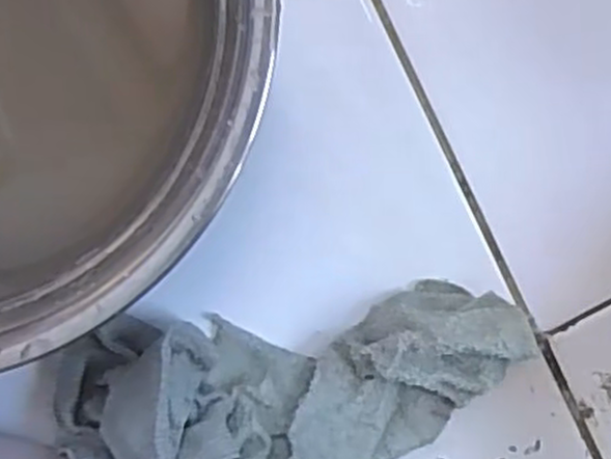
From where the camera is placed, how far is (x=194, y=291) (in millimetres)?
329

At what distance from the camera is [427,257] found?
33.3 cm

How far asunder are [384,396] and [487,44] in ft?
0.484

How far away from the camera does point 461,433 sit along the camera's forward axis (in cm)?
34.5

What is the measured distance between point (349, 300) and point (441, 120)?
8.2 cm

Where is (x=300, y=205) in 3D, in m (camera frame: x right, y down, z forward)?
(-0.002, -0.010, 0.326)

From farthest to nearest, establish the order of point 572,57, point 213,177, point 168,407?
1. point 572,57
2. point 168,407
3. point 213,177

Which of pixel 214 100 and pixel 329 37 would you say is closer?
pixel 214 100

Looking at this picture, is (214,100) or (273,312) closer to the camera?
(214,100)

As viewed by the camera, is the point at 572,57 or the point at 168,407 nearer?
the point at 168,407

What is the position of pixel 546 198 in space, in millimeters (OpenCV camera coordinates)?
(100, -13, 334)

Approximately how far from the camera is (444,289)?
0.331m

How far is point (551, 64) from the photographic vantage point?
327mm

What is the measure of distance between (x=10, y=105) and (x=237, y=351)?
0.139 metres

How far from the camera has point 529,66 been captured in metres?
0.327

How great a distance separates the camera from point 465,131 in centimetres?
32.7

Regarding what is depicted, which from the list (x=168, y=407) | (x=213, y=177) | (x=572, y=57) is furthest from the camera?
(x=572, y=57)

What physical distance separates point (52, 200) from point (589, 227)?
0.747 feet

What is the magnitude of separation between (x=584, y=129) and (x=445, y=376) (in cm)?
11.8

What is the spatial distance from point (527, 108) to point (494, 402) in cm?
12.5

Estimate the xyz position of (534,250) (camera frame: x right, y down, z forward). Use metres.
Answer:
(0.096, 0.009, 0.336)

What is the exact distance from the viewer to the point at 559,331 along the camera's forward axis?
341mm

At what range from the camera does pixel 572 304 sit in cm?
33.9
